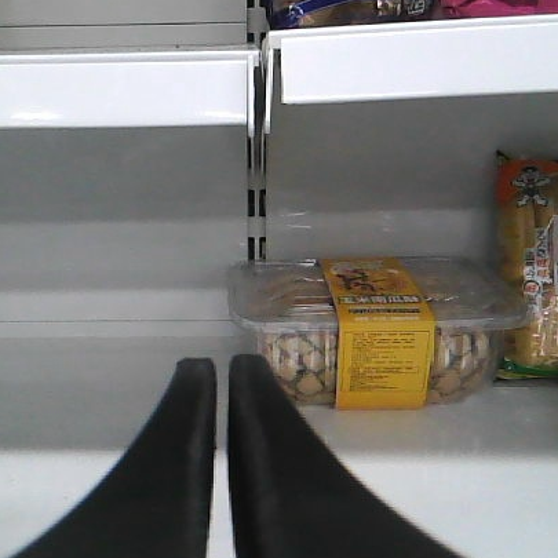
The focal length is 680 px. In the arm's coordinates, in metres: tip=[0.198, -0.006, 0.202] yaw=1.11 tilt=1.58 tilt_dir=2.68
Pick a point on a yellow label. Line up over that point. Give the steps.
Yellow label: pixel (385, 314)
Where the gripper would land: (215, 405)
Offset right in the image ≈ 0.133 m
Offset up in the image ≈ 0.370 m
Image right, in the arm's axes = (cos(yaw), sin(yaw)) = (cos(1.11), sin(1.11)) = (0.445, 0.896)
Image up, in the arm's axes = (-sin(yaw), cos(yaw)) = (-0.896, 0.445)
Move = offset right × image right + offset up × image up = 0.133 × (0.445, 0.896) + 0.370 × (-0.896, 0.445) = (-0.272, 0.284) m
Target = tip + move = (0.198, -0.006) + (-0.272, 0.284) = (-0.074, 0.278) m
Length of the move = √((-0.272)² + 0.284²) = 0.393 m
Already lined up (within 0.02 m)? 0.393 ≥ 0.02, so no
